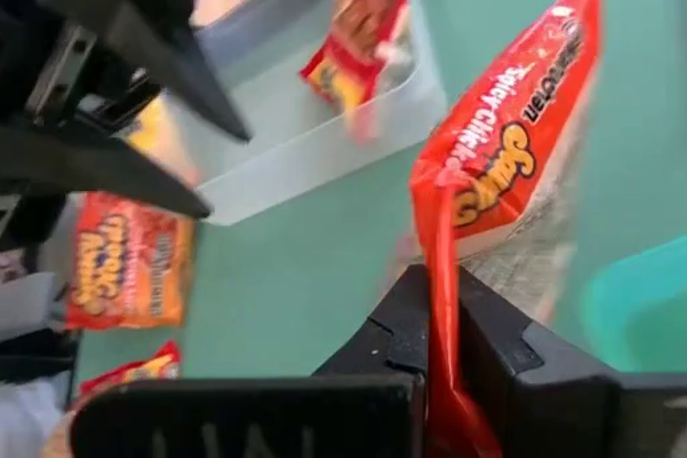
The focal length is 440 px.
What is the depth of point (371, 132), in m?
0.314
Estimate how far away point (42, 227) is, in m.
0.203
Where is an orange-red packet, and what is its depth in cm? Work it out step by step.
Location: (132, 237)
Opposite edges: (75, 259), (188, 270)
Span in the image = sqrt((188 - 75)**2 + (270 - 259)**2) = 114 px
Real span ~ 10.3 cm
Distance = focal length * real span / span in the image = 440 * 10.3 / 114 = 39.8 cm
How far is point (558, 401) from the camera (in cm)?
4.9
